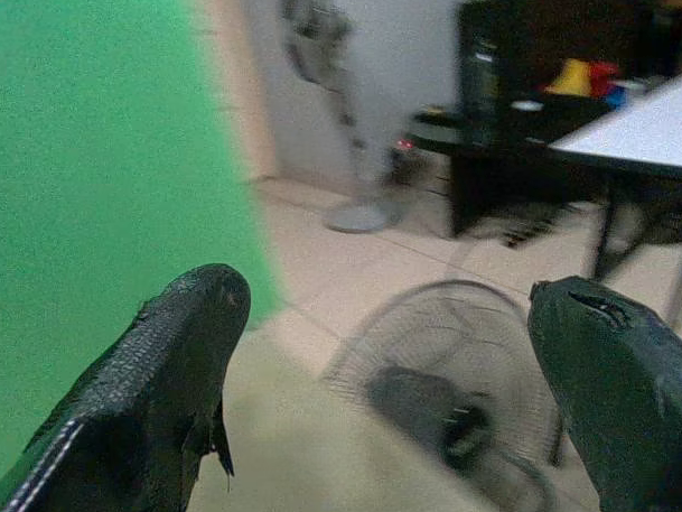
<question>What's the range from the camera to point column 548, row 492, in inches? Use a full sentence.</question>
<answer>Measured from the camera, point column 548, row 492 is 32.1 in away.</answer>
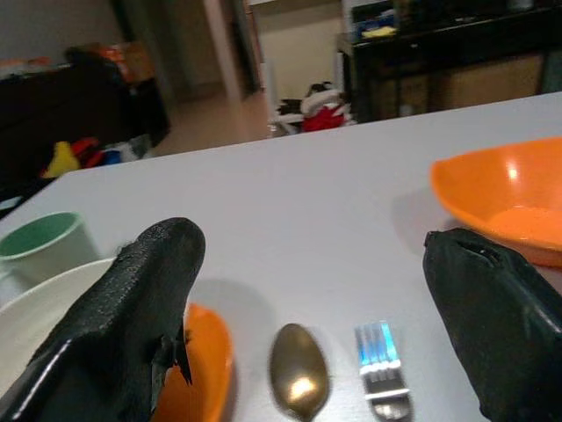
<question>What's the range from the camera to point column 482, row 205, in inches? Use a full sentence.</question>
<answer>Measured from the camera, point column 482, row 205 is 14.4 in away.</answer>
